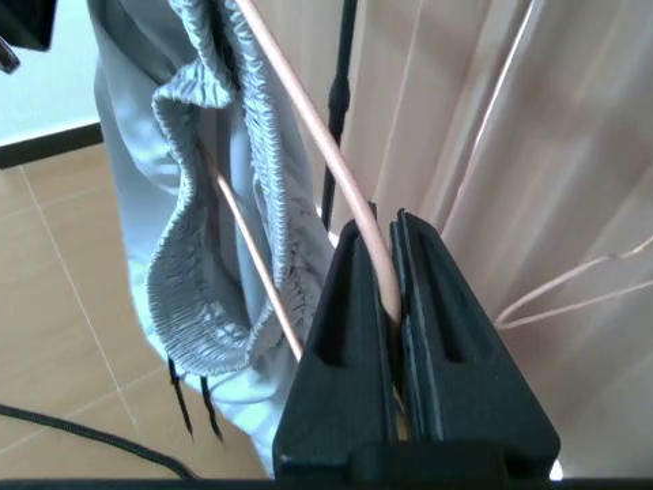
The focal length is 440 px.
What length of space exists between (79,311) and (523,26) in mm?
1358

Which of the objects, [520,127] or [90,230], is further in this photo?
[90,230]

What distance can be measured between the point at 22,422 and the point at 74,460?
17.9 centimetres

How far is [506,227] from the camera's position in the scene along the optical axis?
833 millimetres

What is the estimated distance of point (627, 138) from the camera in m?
0.58

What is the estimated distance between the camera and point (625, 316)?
2.400 feet

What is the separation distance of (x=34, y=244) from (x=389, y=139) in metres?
1.26

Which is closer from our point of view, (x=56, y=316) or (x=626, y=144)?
(x=626, y=144)

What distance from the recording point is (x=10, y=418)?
3.730 ft

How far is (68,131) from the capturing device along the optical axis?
1.85m

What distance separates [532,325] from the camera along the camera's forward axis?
0.92 metres

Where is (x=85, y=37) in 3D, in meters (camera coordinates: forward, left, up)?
(1.752, 0.932, 0.804)

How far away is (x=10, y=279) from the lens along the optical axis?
1425mm

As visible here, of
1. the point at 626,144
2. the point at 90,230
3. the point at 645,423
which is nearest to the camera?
the point at 626,144

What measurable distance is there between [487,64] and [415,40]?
14.3cm

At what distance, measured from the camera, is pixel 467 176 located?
2.752ft

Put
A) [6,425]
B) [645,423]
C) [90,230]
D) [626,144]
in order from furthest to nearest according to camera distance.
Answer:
[90,230] > [6,425] > [645,423] > [626,144]

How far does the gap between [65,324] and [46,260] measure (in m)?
0.28

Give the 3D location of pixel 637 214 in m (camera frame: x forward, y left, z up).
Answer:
(0.625, -0.464, 0.046)

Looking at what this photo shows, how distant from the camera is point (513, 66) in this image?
0.66 metres

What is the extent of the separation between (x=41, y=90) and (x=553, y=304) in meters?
1.98

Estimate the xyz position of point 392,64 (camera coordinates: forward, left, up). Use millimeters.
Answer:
(878, -134, 362)

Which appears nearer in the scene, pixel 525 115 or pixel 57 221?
pixel 525 115
